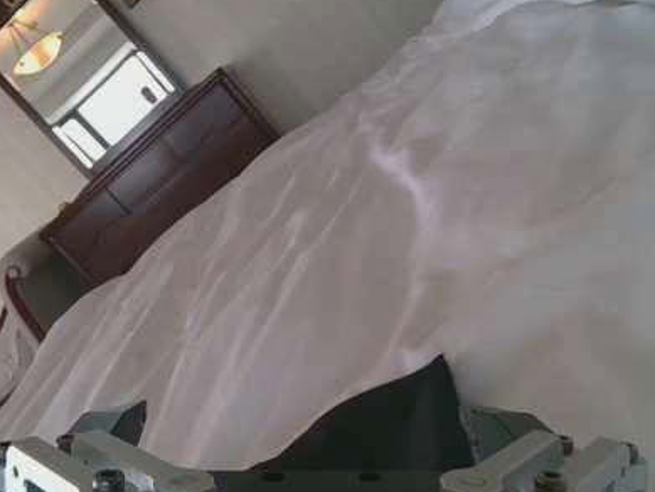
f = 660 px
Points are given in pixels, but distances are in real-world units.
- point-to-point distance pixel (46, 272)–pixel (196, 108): 102 cm
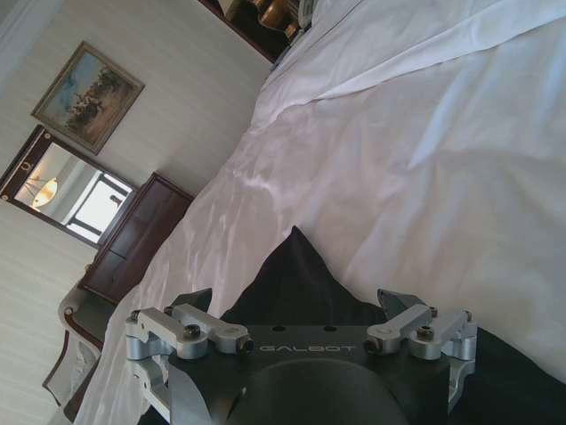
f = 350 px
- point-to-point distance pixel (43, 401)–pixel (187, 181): 250 cm
